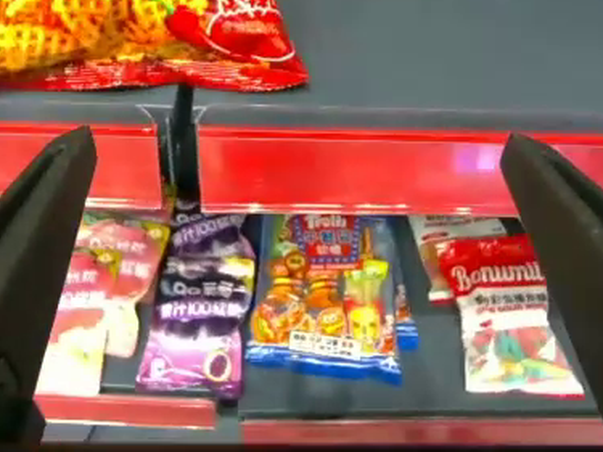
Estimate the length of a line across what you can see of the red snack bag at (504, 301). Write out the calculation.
Physical size ≈ 14.2 cm
Edges: (491, 238), (524, 391)
Size in the image = √((524 - 491)² + (391 - 238)²) = 157 px
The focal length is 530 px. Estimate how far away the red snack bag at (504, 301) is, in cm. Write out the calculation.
Depth = focal length · physical size / size in the image = 530 · 14.2 / 157 = 47.9 cm
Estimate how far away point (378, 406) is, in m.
0.470
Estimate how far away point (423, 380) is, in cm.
48.3
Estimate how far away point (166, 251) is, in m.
0.547
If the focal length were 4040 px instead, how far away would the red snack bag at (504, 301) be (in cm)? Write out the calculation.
Depth = focal length · physical size / size in the image = 4040 · 14.2 / 157 = 365.4 cm
